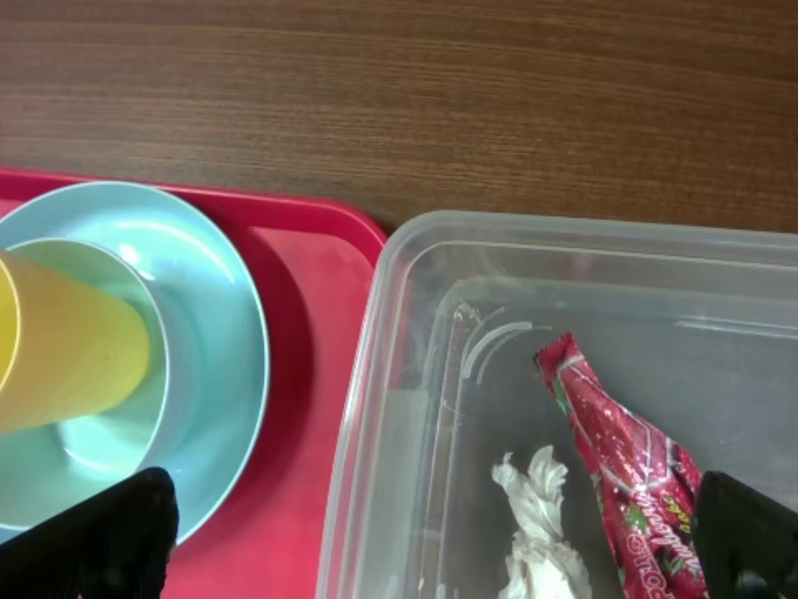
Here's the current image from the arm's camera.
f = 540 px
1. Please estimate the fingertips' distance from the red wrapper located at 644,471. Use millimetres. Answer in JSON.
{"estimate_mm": 143}
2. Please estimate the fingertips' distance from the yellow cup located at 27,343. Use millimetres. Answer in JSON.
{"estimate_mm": 161}
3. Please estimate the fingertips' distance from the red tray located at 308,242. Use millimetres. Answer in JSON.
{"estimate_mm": 191}
